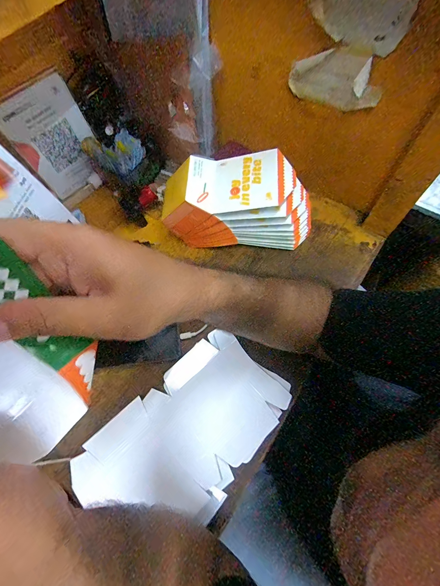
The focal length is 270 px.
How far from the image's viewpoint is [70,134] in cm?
54.8

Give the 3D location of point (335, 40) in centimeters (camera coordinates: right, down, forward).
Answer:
(15.0, -32.9, 34.9)

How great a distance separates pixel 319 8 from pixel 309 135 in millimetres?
177

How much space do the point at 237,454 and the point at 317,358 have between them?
0.731 ft

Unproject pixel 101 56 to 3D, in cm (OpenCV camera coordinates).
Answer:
(-22.6, -45.1, 51.2)

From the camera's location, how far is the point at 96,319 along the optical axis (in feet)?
0.56

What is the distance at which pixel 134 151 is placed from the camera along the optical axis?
1.717 ft

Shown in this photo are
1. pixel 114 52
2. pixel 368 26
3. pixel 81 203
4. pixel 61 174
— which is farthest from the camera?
pixel 81 203

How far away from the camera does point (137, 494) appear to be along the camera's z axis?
37.7 centimetres

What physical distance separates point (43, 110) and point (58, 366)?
55.2 centimetres

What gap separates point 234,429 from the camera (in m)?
0.42

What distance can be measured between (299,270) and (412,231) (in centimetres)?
31.0

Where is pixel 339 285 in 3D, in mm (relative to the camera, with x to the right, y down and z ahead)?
(225, -14, 504)

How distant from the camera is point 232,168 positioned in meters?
0.46

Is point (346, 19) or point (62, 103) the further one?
point (62, 103)

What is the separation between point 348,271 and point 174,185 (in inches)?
14.25

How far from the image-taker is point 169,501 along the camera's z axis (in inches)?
14.70

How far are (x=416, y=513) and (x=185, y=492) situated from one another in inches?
13.80

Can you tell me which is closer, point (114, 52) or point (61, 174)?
point (114, 52)

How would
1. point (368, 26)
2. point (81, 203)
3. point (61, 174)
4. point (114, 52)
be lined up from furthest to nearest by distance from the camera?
point (81, 203)
point (61, 174)
point (114, 52)
point (368, 26)

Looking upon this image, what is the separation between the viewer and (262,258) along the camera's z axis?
0.53m

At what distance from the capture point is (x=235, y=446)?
406mm

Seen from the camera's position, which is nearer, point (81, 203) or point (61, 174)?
point (61, 174)
